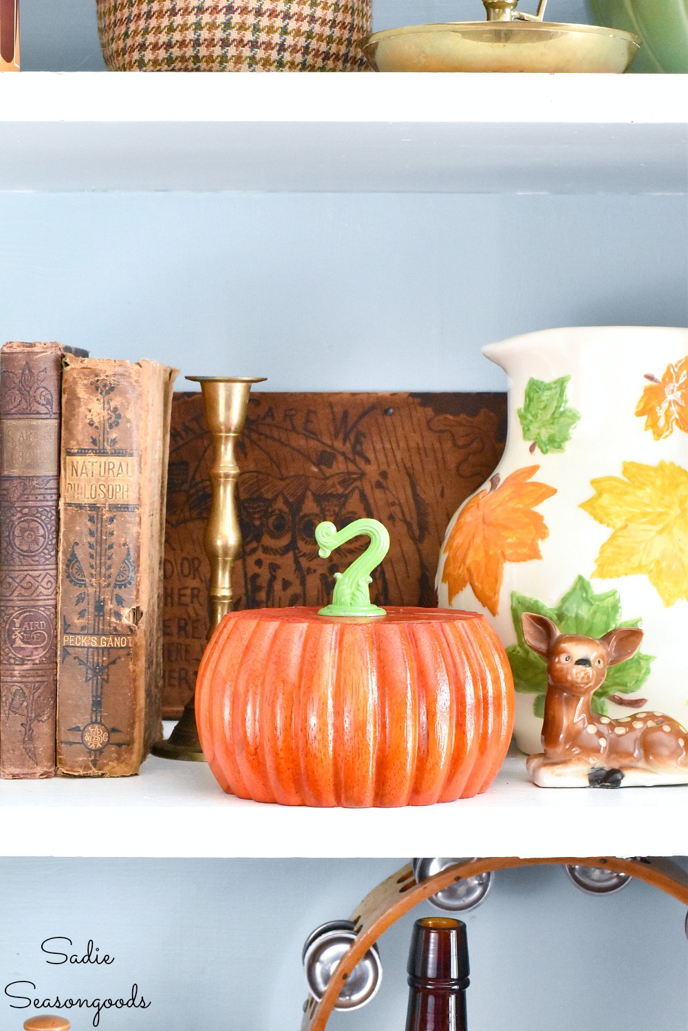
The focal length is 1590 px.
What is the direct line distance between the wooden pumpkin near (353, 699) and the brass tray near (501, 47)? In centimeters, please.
About 30.2 centimetres.

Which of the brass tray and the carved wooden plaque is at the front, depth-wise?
The brass tray.

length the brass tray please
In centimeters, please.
About 12.6 centimetres.

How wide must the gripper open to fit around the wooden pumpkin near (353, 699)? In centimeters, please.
About 13.8 centimetres.

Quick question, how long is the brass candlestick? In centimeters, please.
About 19.4 centimetres.

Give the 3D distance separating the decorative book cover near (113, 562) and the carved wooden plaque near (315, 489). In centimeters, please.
About 17.7 centimetres.

